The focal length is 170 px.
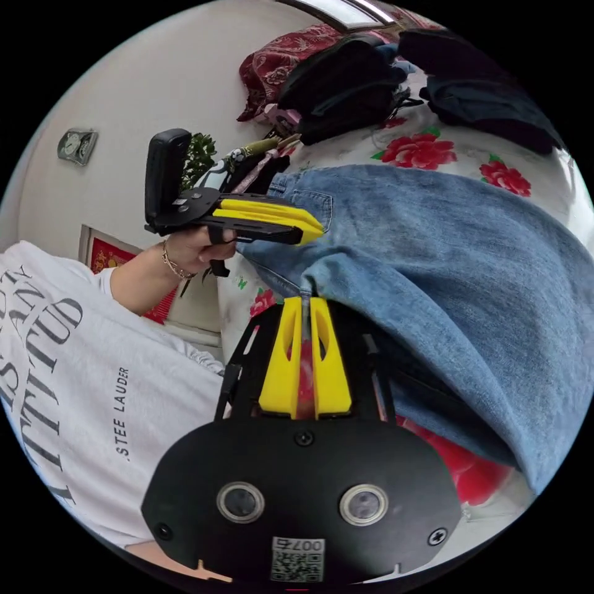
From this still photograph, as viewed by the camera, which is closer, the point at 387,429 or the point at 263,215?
the point at 387,429

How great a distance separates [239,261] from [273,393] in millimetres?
483

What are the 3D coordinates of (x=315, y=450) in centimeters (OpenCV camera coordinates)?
(0.5, 4.4, 4.0)

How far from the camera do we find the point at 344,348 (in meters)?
0.08

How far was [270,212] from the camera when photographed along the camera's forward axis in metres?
0.17

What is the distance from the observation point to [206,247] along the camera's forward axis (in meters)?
0.19

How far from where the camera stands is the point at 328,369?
0.07m

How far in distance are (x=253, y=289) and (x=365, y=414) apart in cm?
35.2

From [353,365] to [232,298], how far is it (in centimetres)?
41.3

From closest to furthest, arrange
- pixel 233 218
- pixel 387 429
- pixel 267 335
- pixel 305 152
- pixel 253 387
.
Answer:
pixel 387 429, pixel 253 387, pixel 267 335, pixel 233 218, pixel 305 152

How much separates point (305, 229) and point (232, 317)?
0.31 metres

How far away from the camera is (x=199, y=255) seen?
0.19 metres

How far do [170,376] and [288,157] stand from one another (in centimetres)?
76.3

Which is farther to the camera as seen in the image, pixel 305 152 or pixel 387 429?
pixel 305 152

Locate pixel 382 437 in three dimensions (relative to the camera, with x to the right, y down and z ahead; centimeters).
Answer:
(2.7, 4.3, 4.1)

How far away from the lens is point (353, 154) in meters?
0.29

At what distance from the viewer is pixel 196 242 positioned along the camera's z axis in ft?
0.54

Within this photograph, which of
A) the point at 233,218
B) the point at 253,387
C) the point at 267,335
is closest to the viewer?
the point at 253,387

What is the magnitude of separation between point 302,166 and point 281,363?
57.4cm

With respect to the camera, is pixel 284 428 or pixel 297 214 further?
pixel 297 214

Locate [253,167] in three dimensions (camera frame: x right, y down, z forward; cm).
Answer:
(-15.3, -46.2, 48.0)

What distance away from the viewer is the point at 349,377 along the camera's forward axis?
6.8 centimetres

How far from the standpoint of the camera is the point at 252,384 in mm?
66
